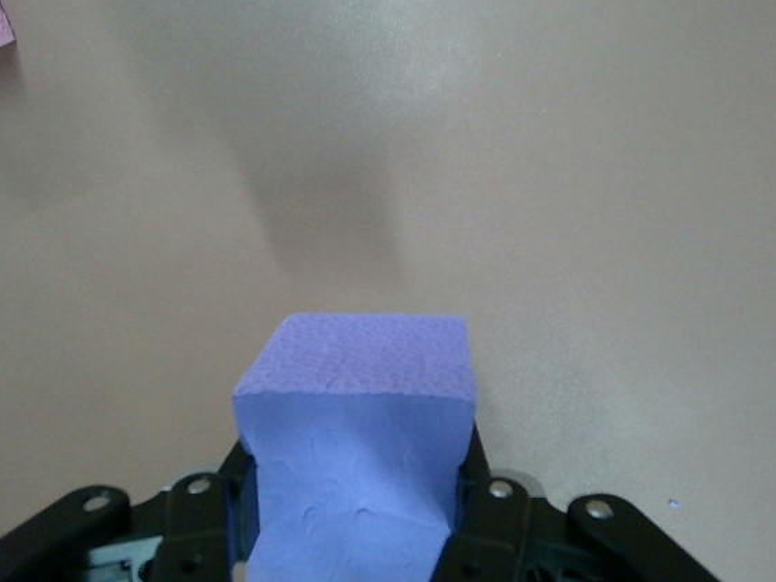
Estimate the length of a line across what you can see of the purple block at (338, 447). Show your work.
True size ≈ 5.4 cm
Opposite edges: (245, 447), (468, 447)
Apparent size = 468 - 245 = 223 px
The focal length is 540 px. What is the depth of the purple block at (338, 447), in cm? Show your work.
Distance = focal length × true size / apparent size = 540 × 5.4 / 223 = 13.1 cm
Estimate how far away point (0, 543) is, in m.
0.10
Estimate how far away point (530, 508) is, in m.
0.11
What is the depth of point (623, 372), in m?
0.30
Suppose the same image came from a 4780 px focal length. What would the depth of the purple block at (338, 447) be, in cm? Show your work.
Distance = focal length × true size / apparent size = 4780 × 5.4 / 223 = 115.7 cm
